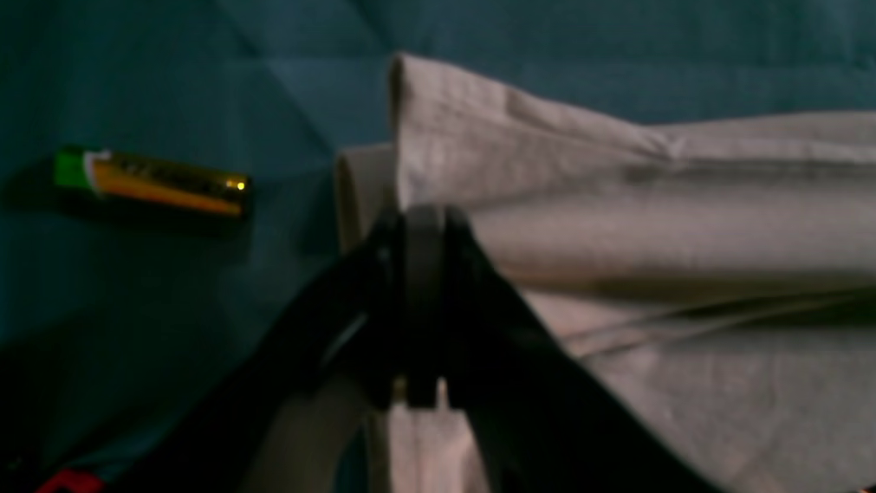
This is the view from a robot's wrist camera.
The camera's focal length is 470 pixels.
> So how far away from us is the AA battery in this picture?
Approximately 13cm
